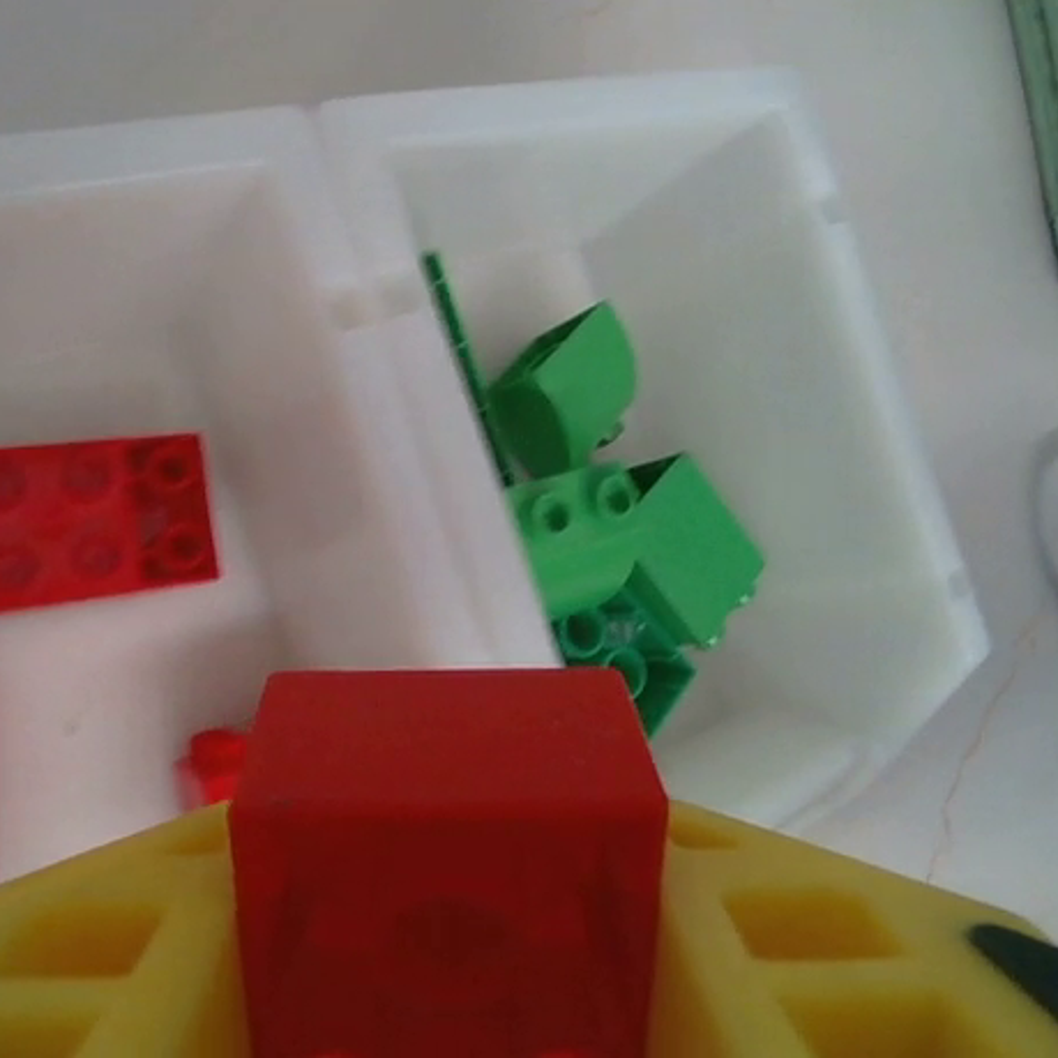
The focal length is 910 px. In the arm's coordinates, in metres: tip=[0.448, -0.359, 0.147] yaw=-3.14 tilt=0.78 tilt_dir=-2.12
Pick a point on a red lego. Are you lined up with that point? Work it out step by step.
Red lego: at (448, 854)
Spot straight below the gripper: (447, 840)
Error right in the picture: about -0.013 m
Error up in the picture: about 0.003 m
Picture right, in the arm's axes = (cos(yaw), sin(yaw)) = (cos(-3.14), sin(-3.14)) = (-1.000, -0.002)
Picture up, in the arm's axes = (-sin(yaw), cos(yaw)) = (0.002, -1.000)
Move = error right * picture right + error up * picture up = -0.013 * (-1.000, -0.002) + 0.003 * (0.002, -1.000) = (0.013, -0.003) m
New position = tip + move = (0.448, -0.359) + (0.013, -0.003) = (0.461, -0.362) m
Distance to move = sqrt(0.013^2 + (-0.003)^2) = 0.013 m
Lined up (within 0.02 m)? 0.013 < 0.02, so yes
